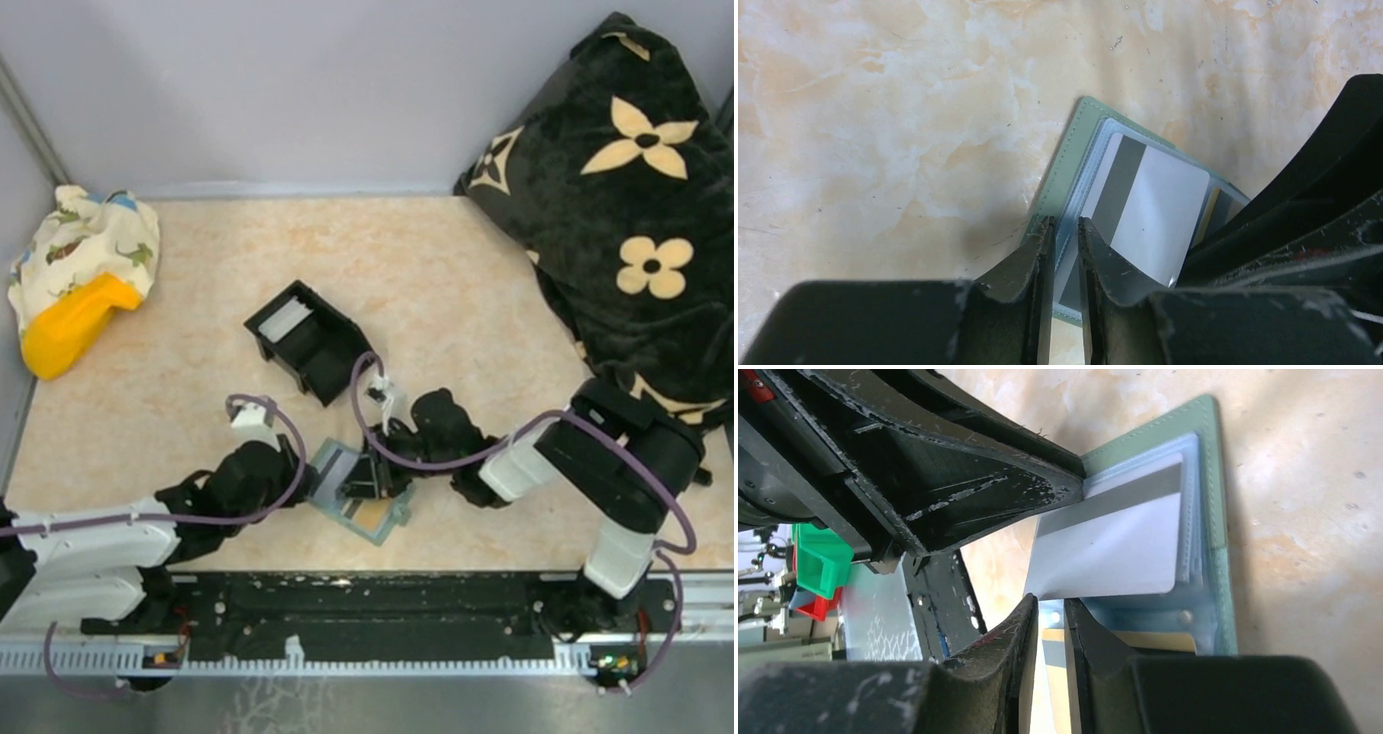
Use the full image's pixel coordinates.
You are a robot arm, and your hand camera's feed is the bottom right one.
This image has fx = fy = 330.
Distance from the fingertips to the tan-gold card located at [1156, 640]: 5.0 cm.
